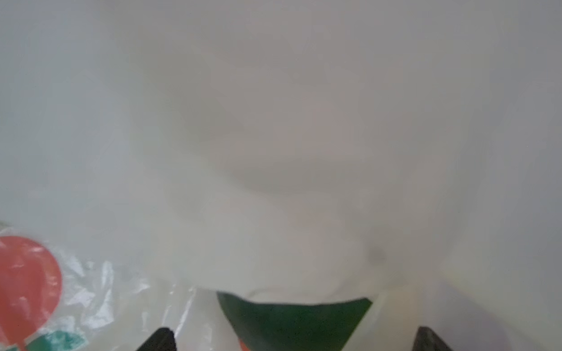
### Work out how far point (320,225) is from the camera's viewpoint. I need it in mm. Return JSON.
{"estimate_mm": 169}

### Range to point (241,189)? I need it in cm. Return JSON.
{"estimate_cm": 16.2}

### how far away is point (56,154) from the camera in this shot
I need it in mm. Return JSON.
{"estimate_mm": 146}

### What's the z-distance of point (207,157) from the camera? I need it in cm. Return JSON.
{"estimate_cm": 15.9}

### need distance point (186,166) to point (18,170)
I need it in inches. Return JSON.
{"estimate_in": 2.9}

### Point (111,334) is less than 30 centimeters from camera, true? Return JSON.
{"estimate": true}

